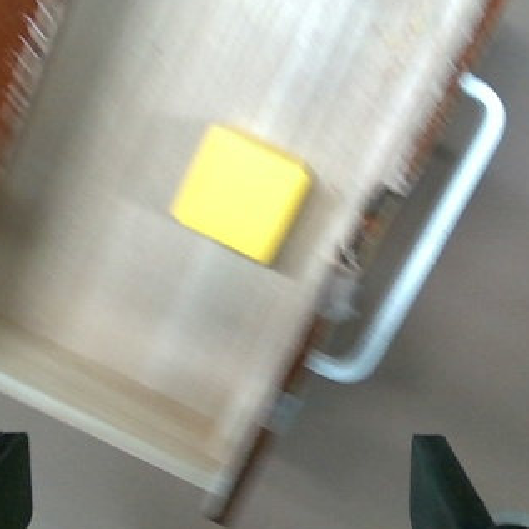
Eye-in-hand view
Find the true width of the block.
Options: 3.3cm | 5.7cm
5.7cm

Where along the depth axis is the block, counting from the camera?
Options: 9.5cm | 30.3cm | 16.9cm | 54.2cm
30.3cm

